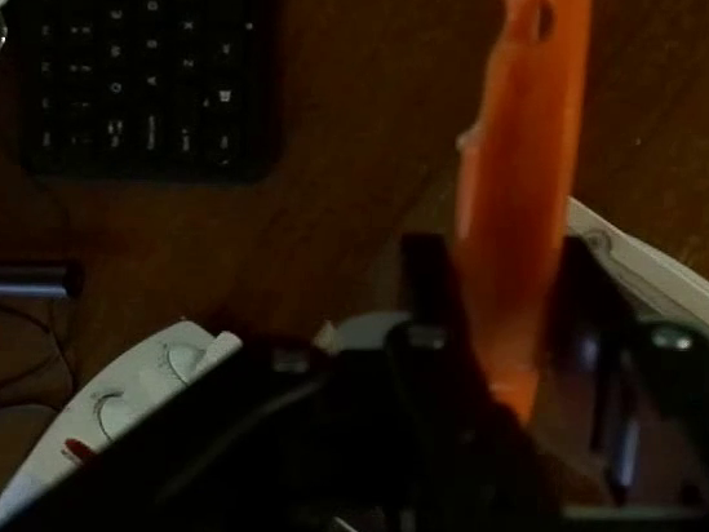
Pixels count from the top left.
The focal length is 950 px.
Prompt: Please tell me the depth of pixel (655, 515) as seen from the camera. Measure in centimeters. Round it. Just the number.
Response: 10

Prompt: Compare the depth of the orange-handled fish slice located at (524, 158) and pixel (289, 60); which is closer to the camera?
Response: orange-handled fish slice located at (524, 158)

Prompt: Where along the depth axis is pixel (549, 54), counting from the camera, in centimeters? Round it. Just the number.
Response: 15

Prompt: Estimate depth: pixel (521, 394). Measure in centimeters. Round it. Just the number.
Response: 17

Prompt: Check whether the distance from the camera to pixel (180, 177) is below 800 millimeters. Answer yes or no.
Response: yes

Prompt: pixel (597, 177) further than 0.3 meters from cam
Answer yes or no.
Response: yes

